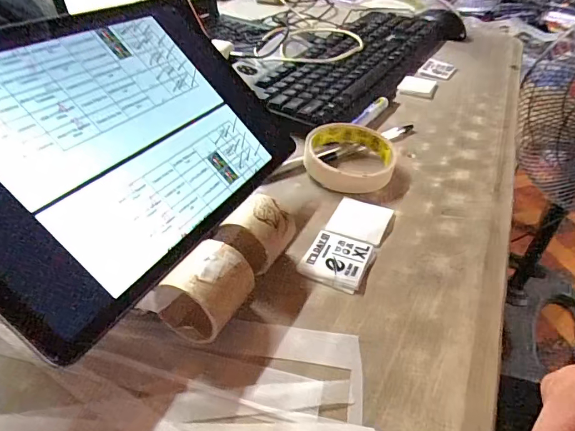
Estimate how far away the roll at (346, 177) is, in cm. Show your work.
Endpoints: (303, 157), (397, 157)
Real size ~ 9.0 cm
Size in the image = 397 - 303 = 94 px
Focal length ~ 420 px
Distance = focal length * real size / size in the image = 420 * 9.0 / 94 = 40.2 cm
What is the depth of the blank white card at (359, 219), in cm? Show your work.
Endpoints: (334, 211), (387, 228)
Real size ~ 4.6 cm
Size in the image = sqrt((387 - 334)**2 + (228 - 211)**2) = 56 px
Distance = focal length * real size / size in the image = 420 * 4.6 / 56 = 34.5 cm
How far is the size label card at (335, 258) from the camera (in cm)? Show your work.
Endpoints: (306, 252), (364, 275)
Real size ~ 4.6 cm
Size in the image = sqrt((364 - 306)**2 + (275 - 252)**2) = 62 px
Distance = focal length * real size / size in the image = 420 * 4.6 / 62 = 31.2 cm
